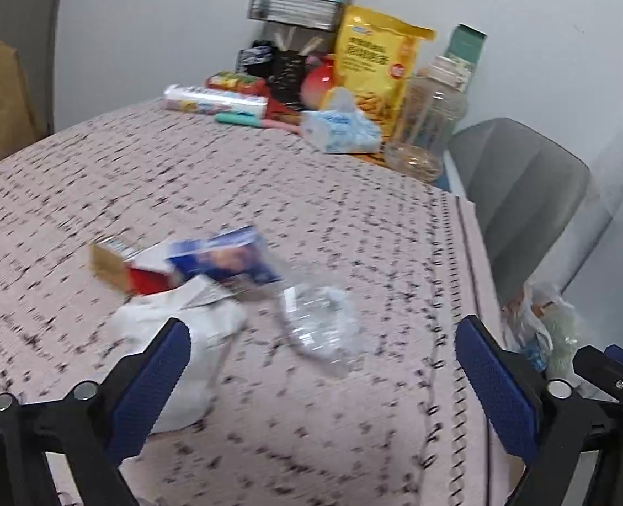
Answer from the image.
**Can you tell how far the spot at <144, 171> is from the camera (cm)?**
~39.1cm.

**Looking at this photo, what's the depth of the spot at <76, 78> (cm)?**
~120.3cm.

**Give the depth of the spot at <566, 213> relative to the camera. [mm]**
~583mm.

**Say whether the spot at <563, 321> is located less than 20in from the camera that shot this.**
No.

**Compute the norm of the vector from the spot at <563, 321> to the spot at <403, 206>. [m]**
~0.817m.

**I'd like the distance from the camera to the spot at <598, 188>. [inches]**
~32.2in.

